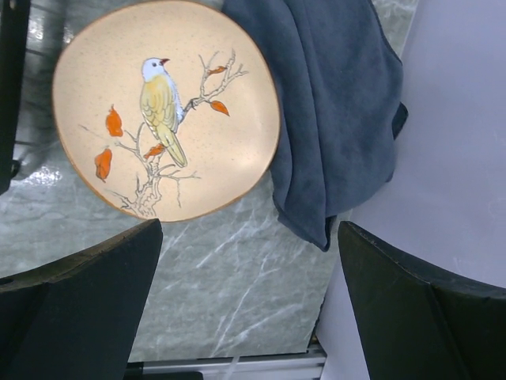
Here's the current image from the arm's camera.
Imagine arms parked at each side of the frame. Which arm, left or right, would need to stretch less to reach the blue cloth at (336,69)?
right

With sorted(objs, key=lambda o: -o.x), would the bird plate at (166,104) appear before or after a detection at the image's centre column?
after

